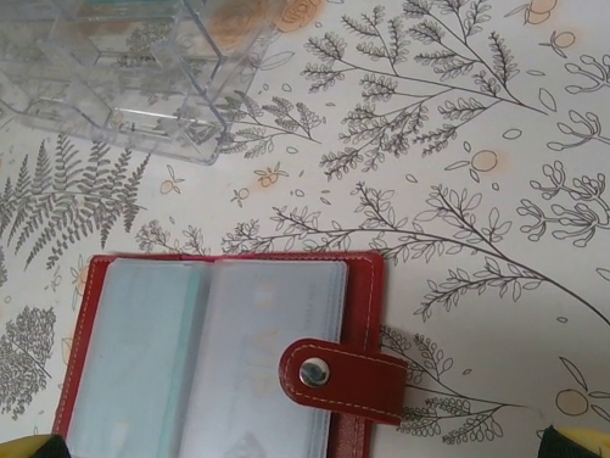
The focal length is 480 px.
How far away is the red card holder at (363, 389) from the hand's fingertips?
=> 0.063 m.
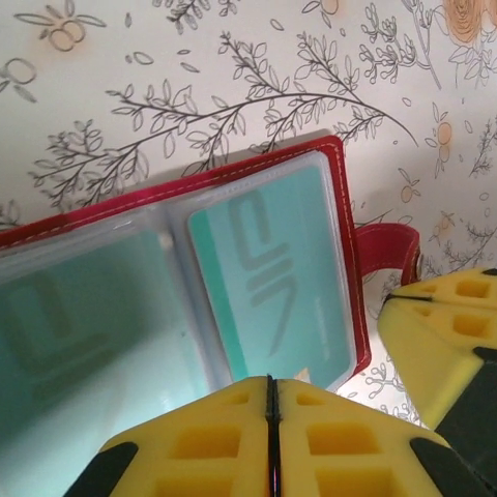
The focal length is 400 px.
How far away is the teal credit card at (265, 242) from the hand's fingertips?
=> 0.052 m.
